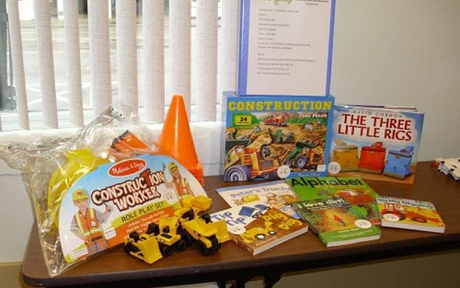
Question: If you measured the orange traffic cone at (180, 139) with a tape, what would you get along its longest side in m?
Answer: The overall length of the orange traffic cone at (180, 139) works out to 0.24m.

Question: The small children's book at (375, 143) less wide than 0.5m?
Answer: yes

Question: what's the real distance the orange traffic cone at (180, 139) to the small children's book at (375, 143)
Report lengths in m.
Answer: The real-world distance between the orange traffic cone at (180, 139) and the small children's book at (375, 143) is approximately 0.56m.

